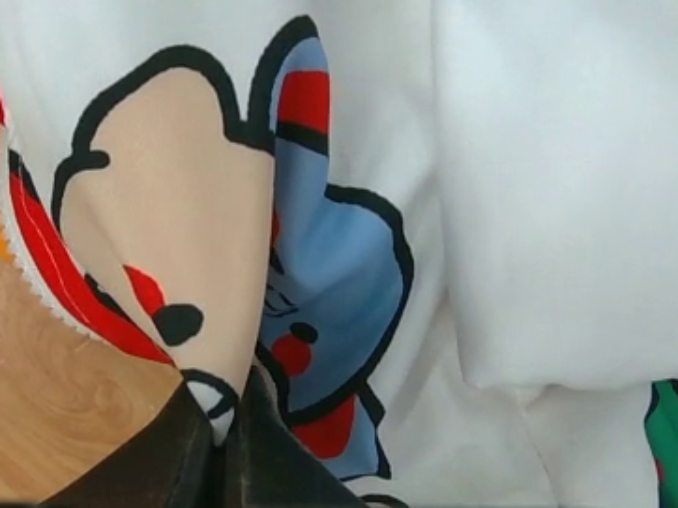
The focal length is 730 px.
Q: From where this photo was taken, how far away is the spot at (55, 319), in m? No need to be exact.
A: Approximately 0.21 m.
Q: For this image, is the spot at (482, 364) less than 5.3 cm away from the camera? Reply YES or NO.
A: NO.
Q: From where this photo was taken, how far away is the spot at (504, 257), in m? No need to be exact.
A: Approximately 0.12 m.
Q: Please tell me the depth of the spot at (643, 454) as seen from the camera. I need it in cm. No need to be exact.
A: Approximately 17 cm.
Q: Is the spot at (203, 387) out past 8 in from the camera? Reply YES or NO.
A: NO.
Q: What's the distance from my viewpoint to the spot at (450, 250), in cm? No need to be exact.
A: Approximately 13 cm.
